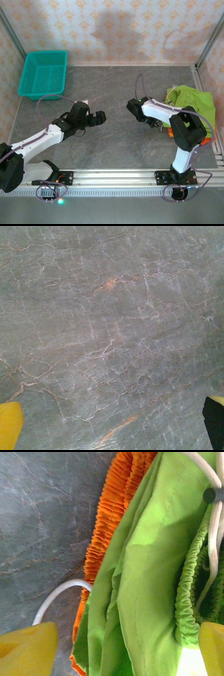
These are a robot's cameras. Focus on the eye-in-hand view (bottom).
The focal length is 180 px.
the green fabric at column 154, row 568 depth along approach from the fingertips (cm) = 4
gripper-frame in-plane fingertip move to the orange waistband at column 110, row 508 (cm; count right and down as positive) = [-2, -5]
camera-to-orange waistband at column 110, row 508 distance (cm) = 15
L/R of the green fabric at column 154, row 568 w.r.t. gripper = right
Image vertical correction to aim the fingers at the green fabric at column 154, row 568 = up
